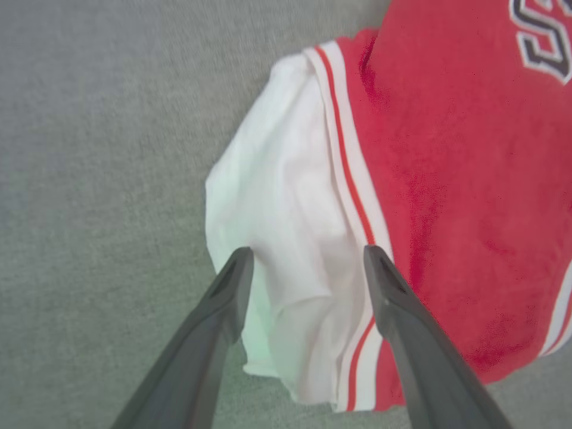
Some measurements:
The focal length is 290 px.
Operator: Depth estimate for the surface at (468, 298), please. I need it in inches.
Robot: Its depth is about 4.9 in.
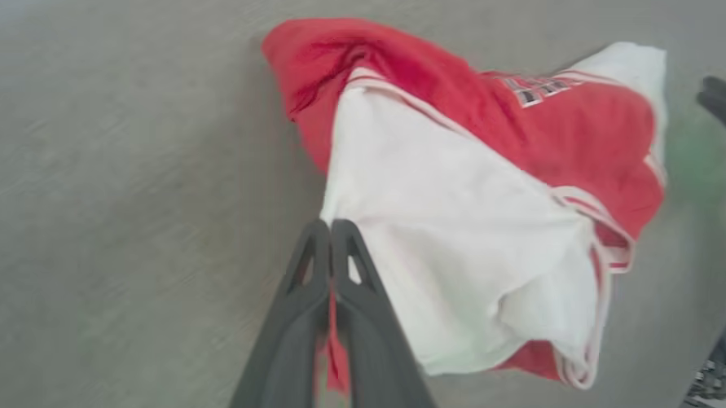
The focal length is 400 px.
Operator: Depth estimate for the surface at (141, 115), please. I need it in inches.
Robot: Its depth is about 8.9 in.
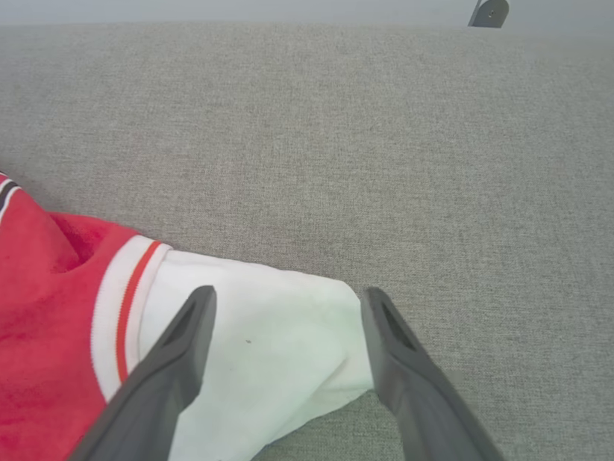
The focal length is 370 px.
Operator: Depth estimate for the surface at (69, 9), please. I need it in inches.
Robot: Its depth is about 18.0 in.
